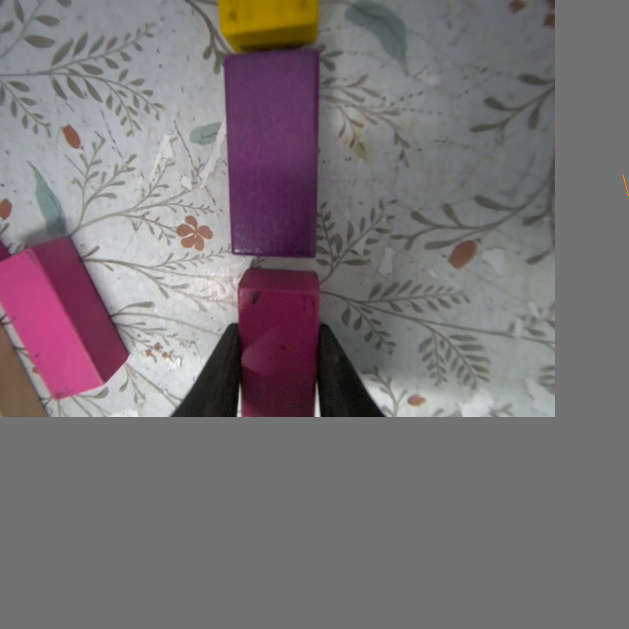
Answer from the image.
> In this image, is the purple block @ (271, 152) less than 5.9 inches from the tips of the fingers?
Yes
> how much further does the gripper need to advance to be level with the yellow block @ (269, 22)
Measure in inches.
0.7 inches
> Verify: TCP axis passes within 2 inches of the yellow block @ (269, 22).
No
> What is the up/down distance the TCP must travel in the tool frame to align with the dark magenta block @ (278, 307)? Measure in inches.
Up: 0.9 inches
